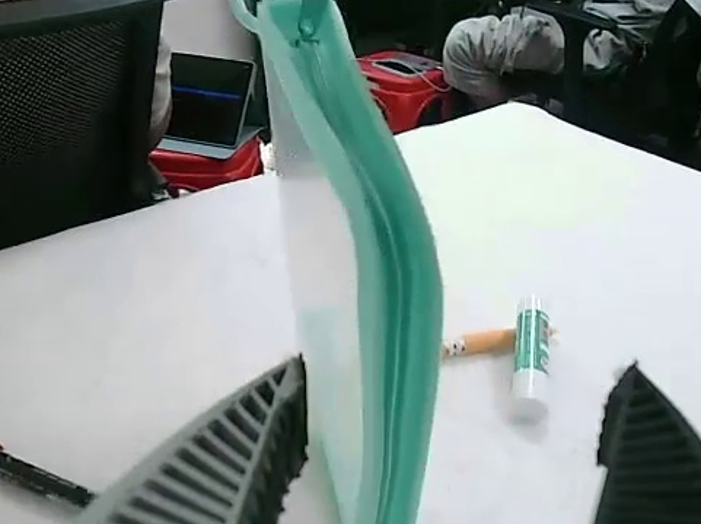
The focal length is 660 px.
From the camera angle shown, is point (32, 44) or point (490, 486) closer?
point (490, 486)

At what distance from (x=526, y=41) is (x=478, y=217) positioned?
123.9cm

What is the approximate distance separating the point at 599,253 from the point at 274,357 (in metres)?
0.269

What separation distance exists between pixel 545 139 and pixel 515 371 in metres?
0.376

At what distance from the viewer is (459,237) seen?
0.548 meters

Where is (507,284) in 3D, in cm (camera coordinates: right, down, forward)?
(11.8, 1.7, 49.3)

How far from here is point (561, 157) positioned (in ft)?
2.161

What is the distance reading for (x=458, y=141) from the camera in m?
0.700

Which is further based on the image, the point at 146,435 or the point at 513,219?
the point at 513,219

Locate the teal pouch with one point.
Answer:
[359,335]

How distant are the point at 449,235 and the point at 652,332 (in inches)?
6.90

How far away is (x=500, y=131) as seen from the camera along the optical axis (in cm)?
71.7

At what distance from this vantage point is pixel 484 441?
1.225 feet

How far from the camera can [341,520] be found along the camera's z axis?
13.24 inches

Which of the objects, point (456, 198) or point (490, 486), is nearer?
point (490, 486)

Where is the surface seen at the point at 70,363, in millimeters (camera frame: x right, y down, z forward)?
(-186, 67, 439)

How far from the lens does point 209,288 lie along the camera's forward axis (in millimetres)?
499

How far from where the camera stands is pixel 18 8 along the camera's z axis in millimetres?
518
